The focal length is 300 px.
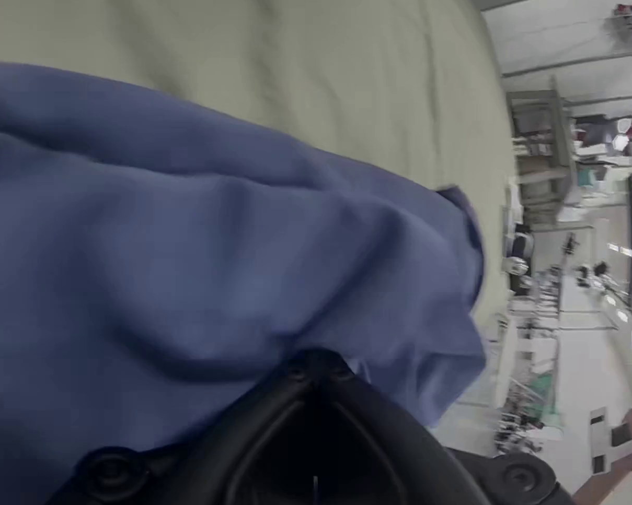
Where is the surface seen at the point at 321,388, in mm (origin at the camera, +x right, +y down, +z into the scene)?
(1, 38, 79)

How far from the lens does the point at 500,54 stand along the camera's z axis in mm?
1678

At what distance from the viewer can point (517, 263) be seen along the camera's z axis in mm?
634

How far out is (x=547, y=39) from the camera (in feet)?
4.536

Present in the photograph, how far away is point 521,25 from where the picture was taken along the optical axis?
1.483m

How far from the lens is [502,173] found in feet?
1.990

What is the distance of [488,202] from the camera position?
45.8 cm

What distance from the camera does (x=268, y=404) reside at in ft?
0.230

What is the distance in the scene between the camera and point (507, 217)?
61.8cm

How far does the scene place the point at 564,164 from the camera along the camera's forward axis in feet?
4.221
